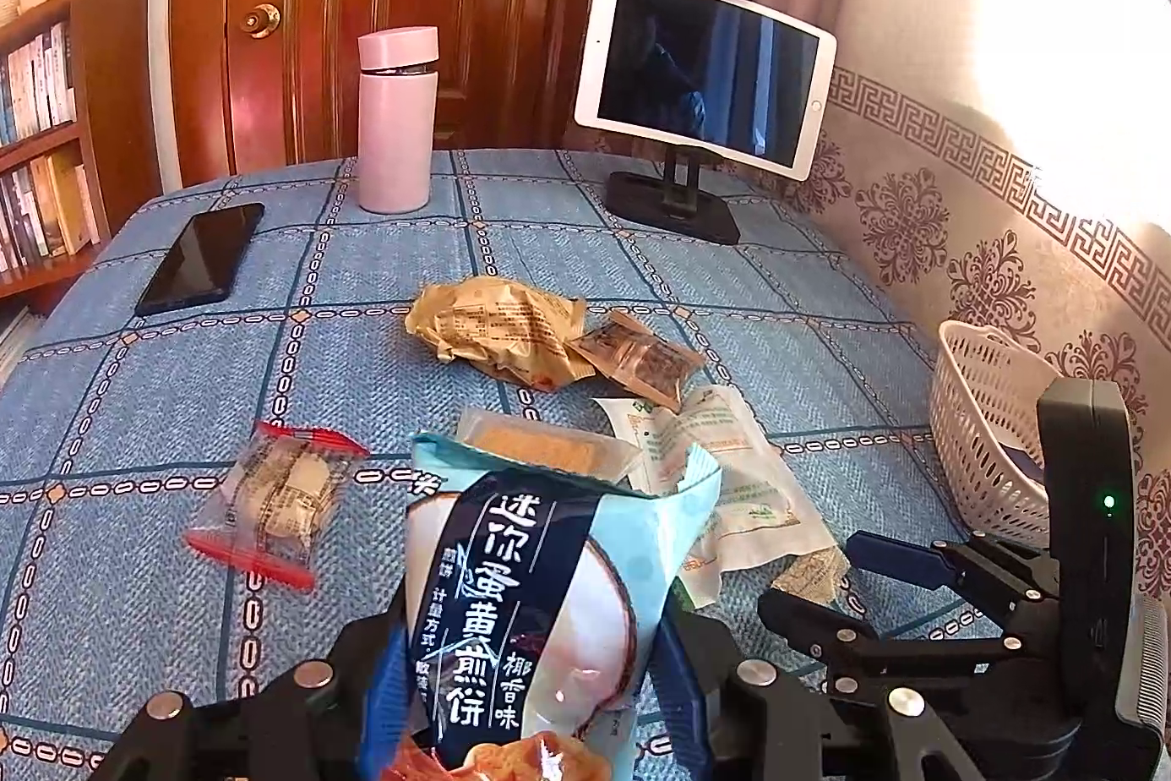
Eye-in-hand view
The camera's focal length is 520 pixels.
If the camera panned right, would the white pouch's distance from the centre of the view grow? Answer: no
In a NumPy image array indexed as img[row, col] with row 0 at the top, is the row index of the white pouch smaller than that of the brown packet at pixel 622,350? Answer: no
